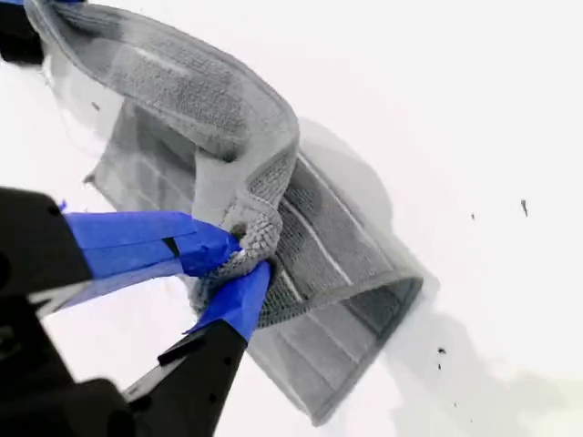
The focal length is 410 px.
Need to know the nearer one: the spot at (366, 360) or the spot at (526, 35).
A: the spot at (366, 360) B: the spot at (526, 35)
B
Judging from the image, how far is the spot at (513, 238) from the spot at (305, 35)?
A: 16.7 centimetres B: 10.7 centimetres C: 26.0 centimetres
A
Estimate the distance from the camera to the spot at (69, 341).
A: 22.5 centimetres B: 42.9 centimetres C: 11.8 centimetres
B
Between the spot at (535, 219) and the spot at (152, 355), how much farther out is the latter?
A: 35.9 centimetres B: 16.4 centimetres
B
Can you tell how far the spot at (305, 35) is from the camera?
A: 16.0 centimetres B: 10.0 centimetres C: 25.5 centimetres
C
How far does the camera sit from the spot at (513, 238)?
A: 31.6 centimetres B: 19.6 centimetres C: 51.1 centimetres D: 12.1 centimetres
B
